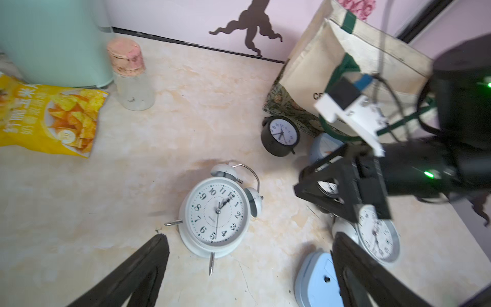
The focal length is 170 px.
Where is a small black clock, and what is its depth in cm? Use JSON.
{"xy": [280, 135], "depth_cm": 40.1}
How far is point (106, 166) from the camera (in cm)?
28.6
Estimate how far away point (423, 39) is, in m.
0.645
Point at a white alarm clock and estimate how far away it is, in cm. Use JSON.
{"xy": [219, 206], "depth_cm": 27.1}
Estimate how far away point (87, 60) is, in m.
0.290
